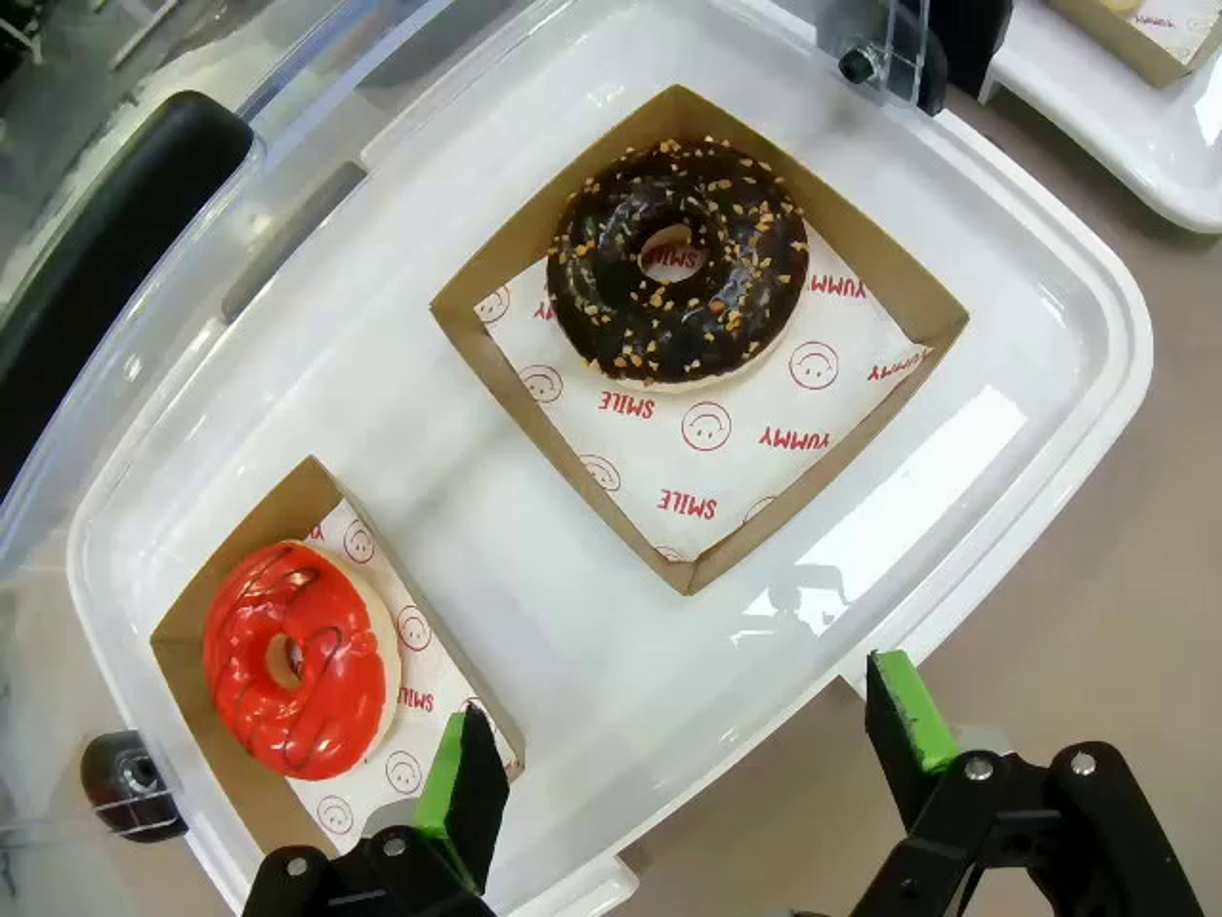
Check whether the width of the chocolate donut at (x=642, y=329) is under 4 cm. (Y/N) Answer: N
